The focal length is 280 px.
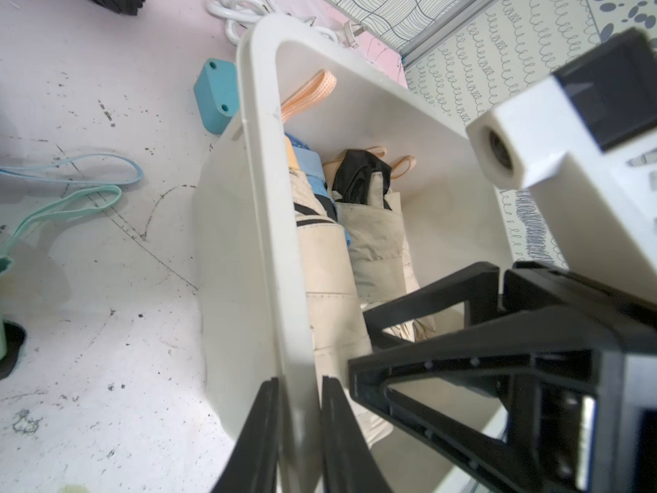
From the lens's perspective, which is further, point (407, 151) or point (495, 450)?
point (407, 151)

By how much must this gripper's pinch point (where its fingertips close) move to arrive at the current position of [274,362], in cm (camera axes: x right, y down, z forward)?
(-0.8, -1.3, -0.6)

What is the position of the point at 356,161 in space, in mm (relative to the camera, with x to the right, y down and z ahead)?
(21, -64, 225)

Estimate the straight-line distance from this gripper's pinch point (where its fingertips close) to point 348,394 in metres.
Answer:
0.042

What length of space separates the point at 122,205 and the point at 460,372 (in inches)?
8.63

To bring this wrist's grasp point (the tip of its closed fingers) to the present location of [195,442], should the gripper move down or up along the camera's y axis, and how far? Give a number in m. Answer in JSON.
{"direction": "down", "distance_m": 0.081}

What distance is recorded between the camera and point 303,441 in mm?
85

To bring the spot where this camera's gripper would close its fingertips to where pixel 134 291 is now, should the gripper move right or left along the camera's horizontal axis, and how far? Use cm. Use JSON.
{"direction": "left", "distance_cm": 12.4}

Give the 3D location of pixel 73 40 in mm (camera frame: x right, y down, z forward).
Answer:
(-184, -139, 177)

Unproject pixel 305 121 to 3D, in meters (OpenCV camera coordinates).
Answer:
(-0.016, -0.079, 0.184)

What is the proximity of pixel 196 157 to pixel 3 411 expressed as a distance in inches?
7.52

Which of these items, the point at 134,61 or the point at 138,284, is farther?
the point at 134,61

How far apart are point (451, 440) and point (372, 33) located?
0.658 metres

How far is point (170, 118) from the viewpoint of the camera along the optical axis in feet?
0.715

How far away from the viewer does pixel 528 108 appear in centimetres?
9.9

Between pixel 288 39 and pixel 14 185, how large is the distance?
178 mm

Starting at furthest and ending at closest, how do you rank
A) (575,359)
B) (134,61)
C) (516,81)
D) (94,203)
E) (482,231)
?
(516,81) → (482,231) → (134,61) → (94,203) → (575,359)

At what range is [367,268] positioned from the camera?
217 mm

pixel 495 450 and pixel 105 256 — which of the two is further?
pixel 105 256

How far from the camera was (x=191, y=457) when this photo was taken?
0.610 feet

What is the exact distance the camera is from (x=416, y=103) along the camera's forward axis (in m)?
0.204

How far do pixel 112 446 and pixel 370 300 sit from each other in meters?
0.188

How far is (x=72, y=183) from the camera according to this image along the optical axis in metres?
0.164

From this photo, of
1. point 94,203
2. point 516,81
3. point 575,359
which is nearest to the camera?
point 575,359

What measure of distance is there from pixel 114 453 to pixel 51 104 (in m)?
0.213

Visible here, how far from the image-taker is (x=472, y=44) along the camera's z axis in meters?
0.572

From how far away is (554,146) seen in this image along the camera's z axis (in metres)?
0.098
